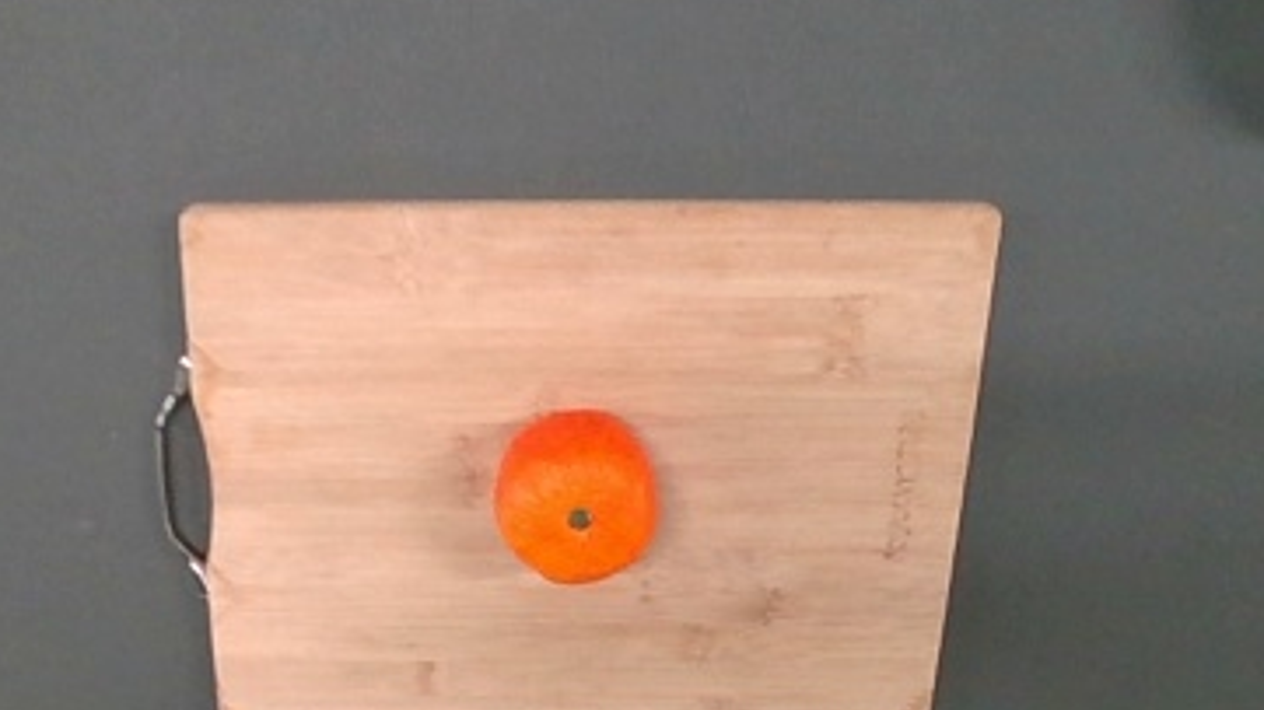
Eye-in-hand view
Q: Which would less easily pass through a narrow gap, the cutting board near x=786, y=348 or the orange near x=575, y=491?
A: The cutting board.
Q: If a slot were just wide enough for the cutting board near x=786, y=348 to pass through, could the orange near x=575, y=491 pass through it too?
A: Yes.
